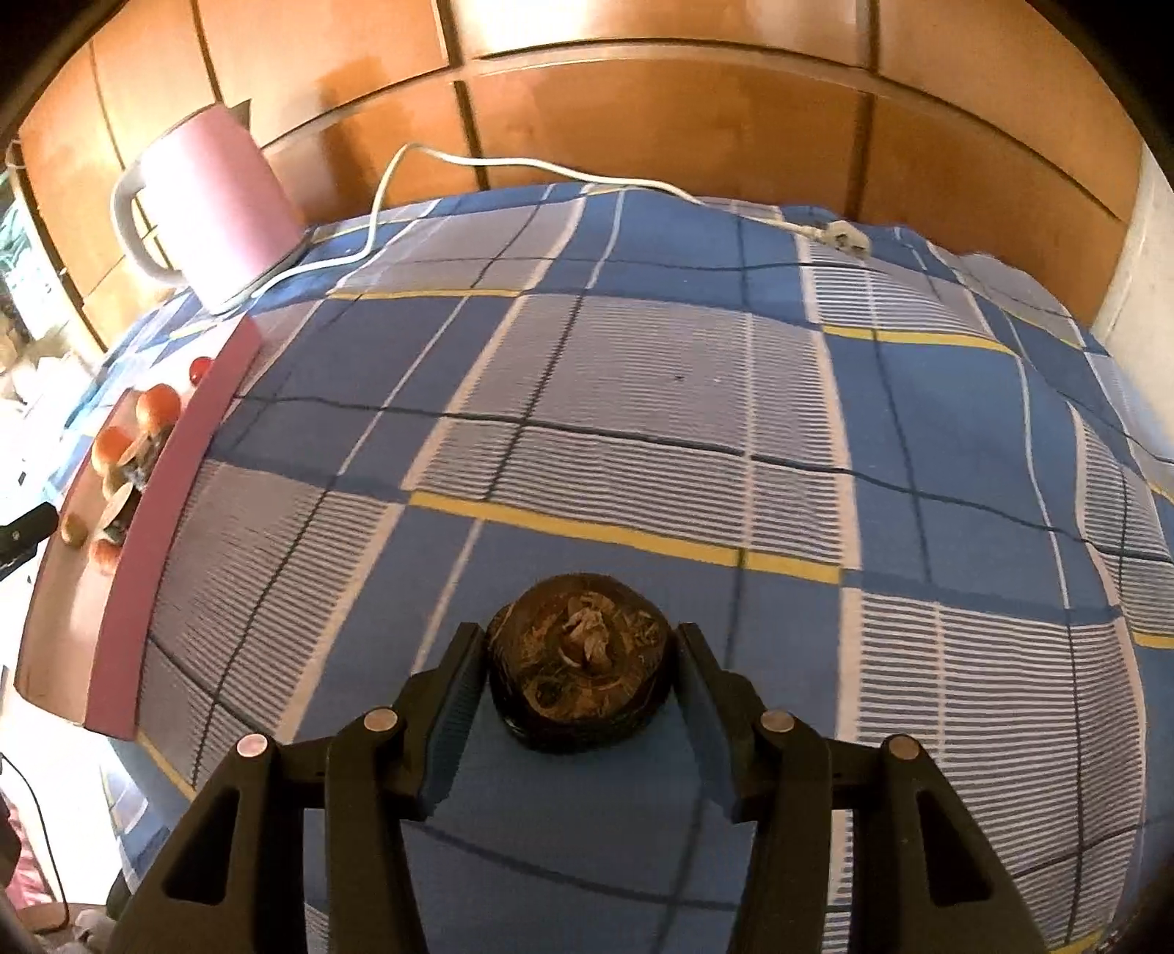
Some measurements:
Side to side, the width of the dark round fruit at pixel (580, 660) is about 44 mm.
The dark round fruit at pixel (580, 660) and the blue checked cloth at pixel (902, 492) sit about 150 mm from each other.
